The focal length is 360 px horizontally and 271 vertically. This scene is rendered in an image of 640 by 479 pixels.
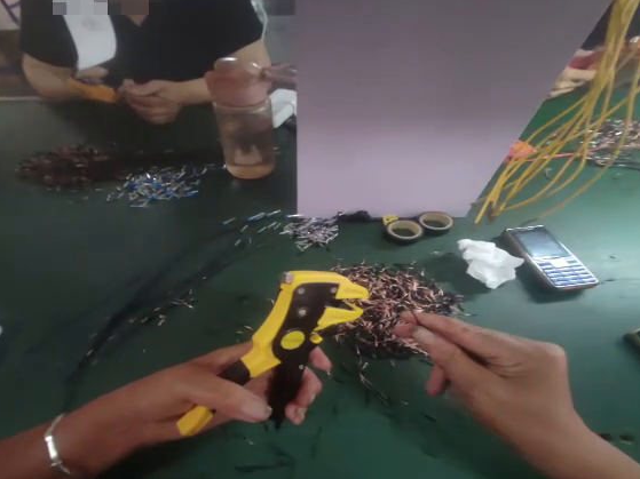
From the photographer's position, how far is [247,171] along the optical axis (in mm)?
602

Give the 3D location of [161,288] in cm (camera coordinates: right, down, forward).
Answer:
(-19.4, 7.9, 42.0)

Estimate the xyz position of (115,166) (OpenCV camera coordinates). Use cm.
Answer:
(-35.3, -16.1, 62.5)

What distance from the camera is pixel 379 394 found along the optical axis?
328mm

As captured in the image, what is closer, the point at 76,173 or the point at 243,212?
the point at 243,212

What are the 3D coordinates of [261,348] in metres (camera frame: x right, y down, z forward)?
(-0.039, 0.095, 0.224)

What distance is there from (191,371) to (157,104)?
2.097ft

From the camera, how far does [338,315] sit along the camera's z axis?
9.84 inches

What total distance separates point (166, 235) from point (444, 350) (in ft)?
1.336

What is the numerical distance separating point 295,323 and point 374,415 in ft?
0.595

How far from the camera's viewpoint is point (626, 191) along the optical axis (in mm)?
601

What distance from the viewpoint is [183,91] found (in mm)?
705

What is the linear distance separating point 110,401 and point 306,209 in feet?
1.262

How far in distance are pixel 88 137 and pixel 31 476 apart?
0.759m

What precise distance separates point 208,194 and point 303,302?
40.6 cm

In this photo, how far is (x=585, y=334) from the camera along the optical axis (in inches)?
15.69

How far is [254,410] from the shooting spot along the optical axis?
7.63 inches

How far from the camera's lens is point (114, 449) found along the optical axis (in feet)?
0.699

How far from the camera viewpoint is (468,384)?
21.5 cm
